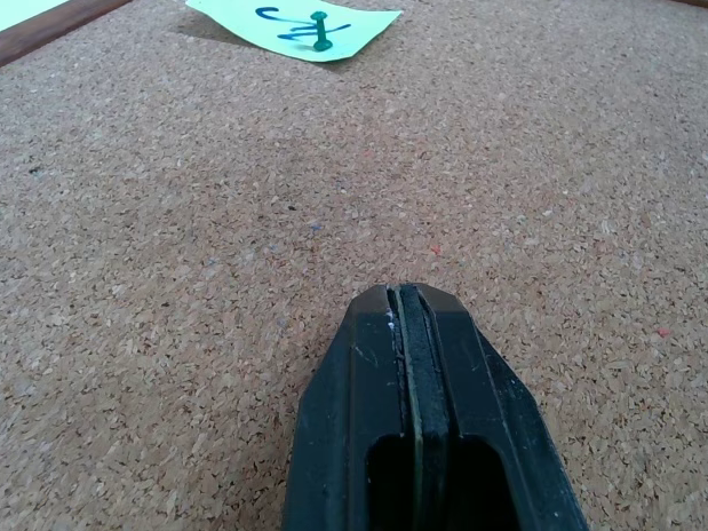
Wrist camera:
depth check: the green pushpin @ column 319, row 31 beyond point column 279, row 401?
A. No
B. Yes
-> B
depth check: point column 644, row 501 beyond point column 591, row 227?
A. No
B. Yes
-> A
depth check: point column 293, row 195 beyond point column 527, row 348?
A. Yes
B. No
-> A
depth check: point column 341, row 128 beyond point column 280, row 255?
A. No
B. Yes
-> B
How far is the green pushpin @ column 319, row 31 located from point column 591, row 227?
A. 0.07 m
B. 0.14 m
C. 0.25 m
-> B
